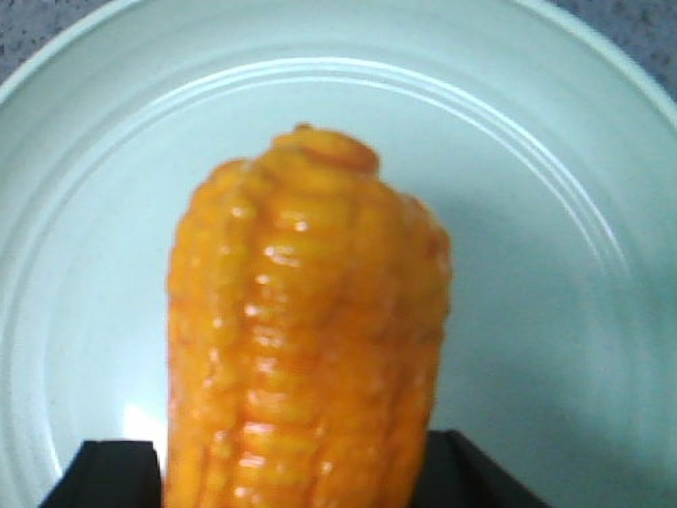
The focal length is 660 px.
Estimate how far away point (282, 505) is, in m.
0.08
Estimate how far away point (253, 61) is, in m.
0.18
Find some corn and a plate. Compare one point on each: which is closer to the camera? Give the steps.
Corn: at (300, 403), depth ≈ 8.2 cm
Plate: at (6, 268), depth ≈ 18.3 cm
Comparison: 8.2 < 18.3
Closer: corn
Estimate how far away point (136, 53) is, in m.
0.18
